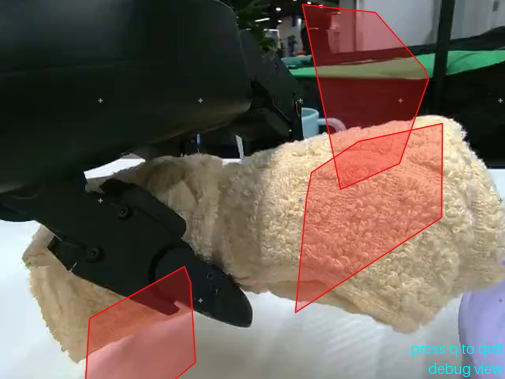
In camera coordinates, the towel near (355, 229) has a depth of 9.2 cm.
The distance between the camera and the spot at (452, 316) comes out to 17.8 cm.
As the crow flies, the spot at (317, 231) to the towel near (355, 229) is 1.1 cm.
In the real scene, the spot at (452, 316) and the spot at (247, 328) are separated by 12.0 cm, point to point.
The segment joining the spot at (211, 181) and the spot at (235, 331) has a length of 12.2 cm.
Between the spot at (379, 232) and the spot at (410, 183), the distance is 1.7 cm.
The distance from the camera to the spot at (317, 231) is 9.5 cm.
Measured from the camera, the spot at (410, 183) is 8.8 cm away.
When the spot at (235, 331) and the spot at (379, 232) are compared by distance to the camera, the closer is the spot at (379, 232).
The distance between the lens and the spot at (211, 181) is 10.8 cm.
